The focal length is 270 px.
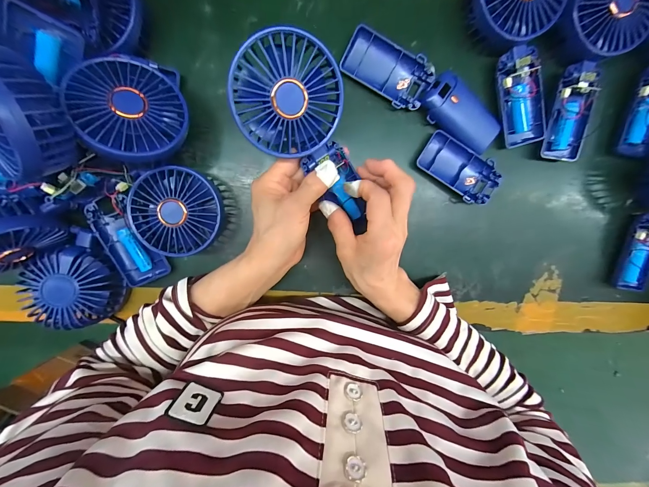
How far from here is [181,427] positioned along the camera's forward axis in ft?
0.47

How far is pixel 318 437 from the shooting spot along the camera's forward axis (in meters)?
0.16

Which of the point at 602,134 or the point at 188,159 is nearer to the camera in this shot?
the point at 188,159

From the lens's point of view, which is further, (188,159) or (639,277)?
(639,277)

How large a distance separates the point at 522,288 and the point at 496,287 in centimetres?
3.4

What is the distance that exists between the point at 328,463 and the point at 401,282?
6.70 inches

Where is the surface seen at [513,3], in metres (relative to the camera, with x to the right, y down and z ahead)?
(0.178, -0.225, 0.257)

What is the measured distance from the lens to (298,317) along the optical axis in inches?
8.94

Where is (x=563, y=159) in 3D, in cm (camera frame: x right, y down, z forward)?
(27.2, -9.5, 31.1)

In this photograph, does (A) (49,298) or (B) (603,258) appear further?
(B) (603,258)

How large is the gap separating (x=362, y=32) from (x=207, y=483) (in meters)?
0.36

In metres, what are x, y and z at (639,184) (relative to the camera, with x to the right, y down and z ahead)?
(0.371, -0.069, 0.322)

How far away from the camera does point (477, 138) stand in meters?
0.30

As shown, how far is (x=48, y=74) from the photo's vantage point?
21.6cm

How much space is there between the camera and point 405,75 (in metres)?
0.29

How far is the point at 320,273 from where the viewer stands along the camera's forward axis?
321mm

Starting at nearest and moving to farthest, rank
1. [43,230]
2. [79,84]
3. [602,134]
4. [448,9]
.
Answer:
[79,84] < [43,230] < [448,9] < [602,134]

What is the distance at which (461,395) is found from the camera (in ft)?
0.69

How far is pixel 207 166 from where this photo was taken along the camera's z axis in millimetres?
299

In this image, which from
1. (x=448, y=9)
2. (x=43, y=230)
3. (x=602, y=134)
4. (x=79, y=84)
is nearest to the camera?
(x=79, y=84)

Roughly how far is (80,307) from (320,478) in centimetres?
27.4

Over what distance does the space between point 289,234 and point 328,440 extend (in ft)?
0.48

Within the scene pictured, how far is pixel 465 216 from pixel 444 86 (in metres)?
0.14
